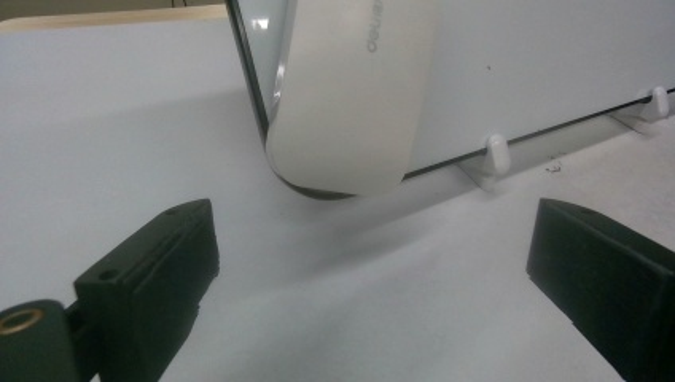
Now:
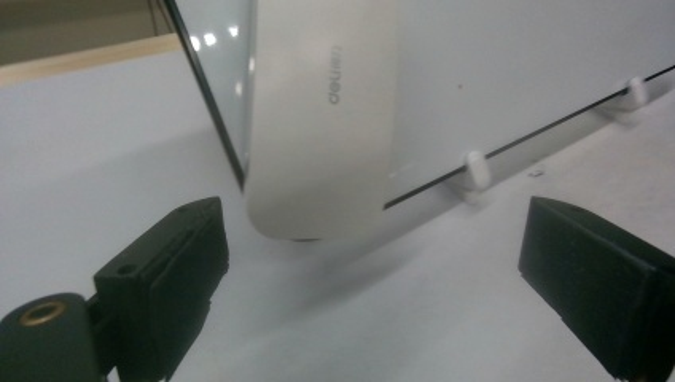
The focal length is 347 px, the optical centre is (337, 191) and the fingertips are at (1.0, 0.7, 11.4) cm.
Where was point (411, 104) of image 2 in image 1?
[440, 77]
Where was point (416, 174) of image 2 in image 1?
[437, 148]
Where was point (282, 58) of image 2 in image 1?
out of view
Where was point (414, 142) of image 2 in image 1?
[439, 116]
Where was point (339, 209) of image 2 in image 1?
[363, 163]
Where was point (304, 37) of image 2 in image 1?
out of view
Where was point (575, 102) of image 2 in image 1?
[598, 103]
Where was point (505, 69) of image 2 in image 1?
[534, 58]
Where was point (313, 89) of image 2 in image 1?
[353, 33]
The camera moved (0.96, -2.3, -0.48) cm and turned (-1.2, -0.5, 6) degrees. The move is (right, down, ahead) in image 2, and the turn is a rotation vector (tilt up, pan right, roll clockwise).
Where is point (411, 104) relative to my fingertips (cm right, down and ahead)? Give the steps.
In image 1: (440, 77)
Lens distortion: small
Corrected for the turn = (440, 77) rotated by (1.2, 0.5, -6) degrees = (431, 58)
Parallax in y = 58 − 104 = -46 px
Pixels from centre = 58 − 191 = -133 px
Depth = (focal length × move down − pixels from centre × move ahead) ÷ parallax = (347 × (-2.3) − (-133) × (-0.48)) ÷ (-46) = (-798.1 − 63.84) ÷ (-46) = -861.94 ÷ (-46) = 18.7 cm
Right of the camera = (x − centre x) × depth ÷ focal length = (411 − 337) × 18.7 ÷ 347 = 4.0 cm
Down from the camera = (y − centre y) × depth ÷ focal length = (104 − 191) × 18.7 ÷ 347 = -4.7 cm
From the fingertips = (right, down, depth) − fingertips = (4.0, -4.7, 18.7) − (1.0, 0.7, 11.4) = (3.0, -5.4, 7.3) cm
Is that point where the fingertips would close? no
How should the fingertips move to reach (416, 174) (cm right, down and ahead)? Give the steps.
In image 1: (437, 148)
Lens distortion: small
Corrected for the turn = (437, 148) rotated by (1.2, 0.5, -6) degrees = (435, 130)
Parallax in y = 130 − 174 = -44 px
Pixels from centre = 130 − 191 = -61 px
Depth = (focal length × move down − pixels from centre × move ahead) ÷ parallax = (347 × (-2.3) − (-61) × (-0.48)) ÷ (-44) = (-798.1 − 29.28) ÷ (-44) = -827.38 ÷ (-44) = 18.8 cm
Right of the camera = (x − centre x) × depth ÷ focal length = (416 − 337) × 18.8 ÷ 347 = 4.3 cm
Down from the camera = (y − centre y) × depth ÷ focal length = (174 − 191) × 18.8 ÷ 347 = -0.9 cm
From the fingertips = (right, down, depth) − fingertips = (4.3, -0.9, 18.8) − (1.0, 0.7, 11.4) = (3.3, -1.6, 7.4) cm
Is that point where the fingertips would close? no
